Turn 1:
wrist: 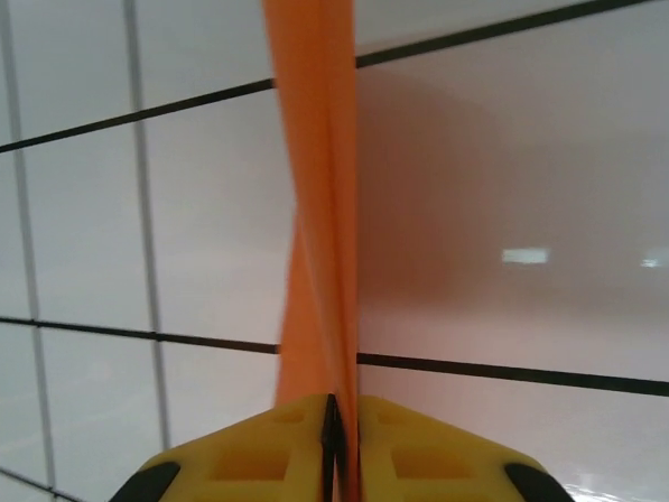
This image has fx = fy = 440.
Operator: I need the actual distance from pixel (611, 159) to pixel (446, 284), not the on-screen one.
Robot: 0.056m.
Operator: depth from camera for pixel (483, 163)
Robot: 0.131m.
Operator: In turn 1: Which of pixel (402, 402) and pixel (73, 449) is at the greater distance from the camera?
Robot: Pixel (73, 449).
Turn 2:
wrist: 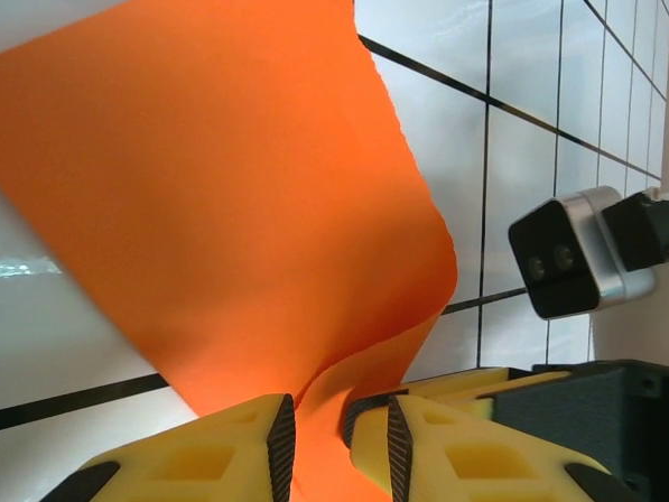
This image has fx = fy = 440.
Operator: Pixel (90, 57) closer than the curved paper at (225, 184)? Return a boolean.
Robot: True
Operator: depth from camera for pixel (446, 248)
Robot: 0.193m.
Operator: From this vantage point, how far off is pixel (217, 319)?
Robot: 0.114m.
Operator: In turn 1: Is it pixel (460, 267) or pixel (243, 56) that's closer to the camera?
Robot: Pixel (460, 267).
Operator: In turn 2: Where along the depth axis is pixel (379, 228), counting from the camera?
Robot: 0.160m.
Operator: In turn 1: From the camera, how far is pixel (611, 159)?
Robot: 0.116m.
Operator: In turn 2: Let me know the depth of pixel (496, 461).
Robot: 0.069m.
